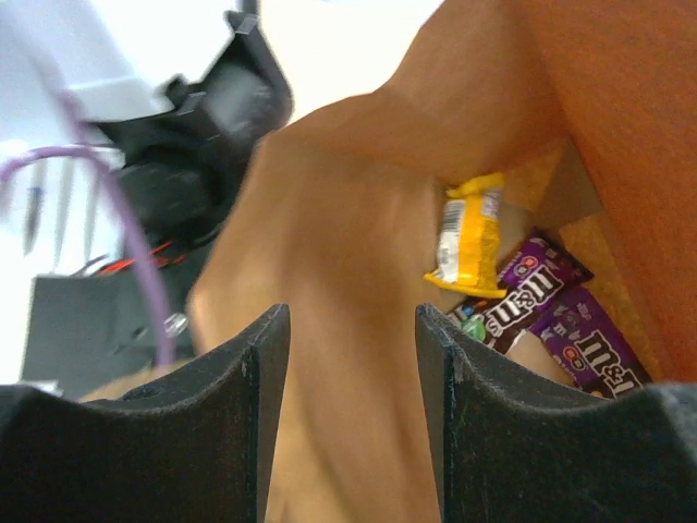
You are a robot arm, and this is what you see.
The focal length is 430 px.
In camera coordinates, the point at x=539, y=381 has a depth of eight centimetres.
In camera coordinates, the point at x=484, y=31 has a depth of seventeen centimetres.
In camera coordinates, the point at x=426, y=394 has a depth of thirteen centimetres.
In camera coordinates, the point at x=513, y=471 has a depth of six centimetres.
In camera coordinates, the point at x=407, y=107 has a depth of nineteen centimetres.
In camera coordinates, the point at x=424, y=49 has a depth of sixteen centimetres.
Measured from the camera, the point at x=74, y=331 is twenty-five centimetres away.
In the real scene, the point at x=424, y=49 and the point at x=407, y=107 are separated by three centimetres, point to point.
